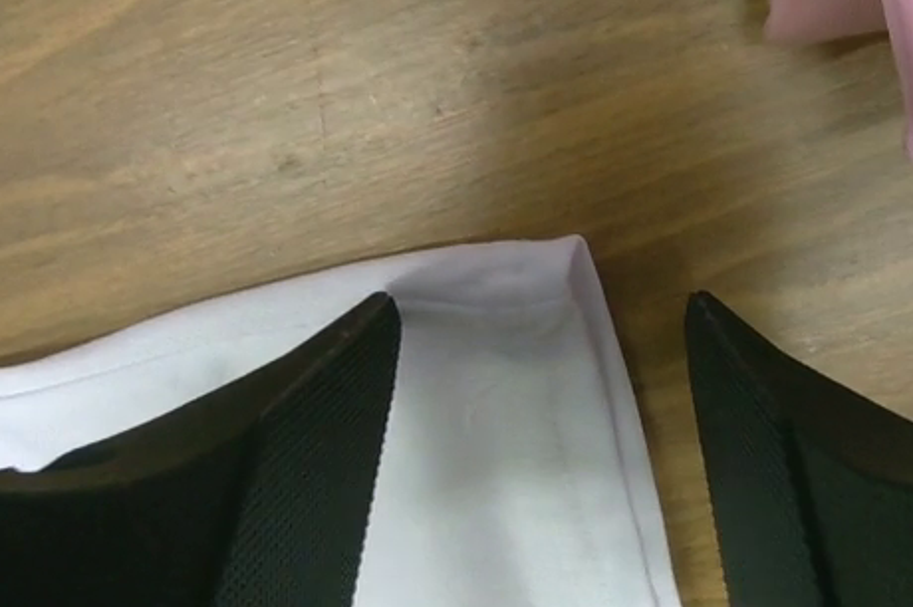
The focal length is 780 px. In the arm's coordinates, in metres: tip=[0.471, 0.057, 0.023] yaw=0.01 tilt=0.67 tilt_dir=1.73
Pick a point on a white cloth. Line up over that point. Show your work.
White cloth: pixel (517, 558)
Spot straight below the gripper: (542, 298)
Offset right in the image ≈ -0.008 m
Offset up in the image ≈ -0.061 m
Image right, in the arm's axes = (cos(yaw), sin(yaw)) = (cos(0.01), sin(0.01)) = (1.000, 0.010)
Image up, in the arm's axes = (-sin(yaw), cos(yaw)) = (-0.010, 1.000)
Move = offset right * image right + offset up * image up = -0.008 * (1.000, 0.010) + (-0.061) * (-0.010, 1.000) = (-0.007, -0.061) m
Target = tip + move = (0.471, 0.057) + (-0.007, -0.061) = (0.464, -0.004) m
Length of the move = sqrt((-0.007)^2 + (-0.061)^2) = 0.061 m
Lined up already (within 0.02 m)? 0.061 >= 0.02, so no
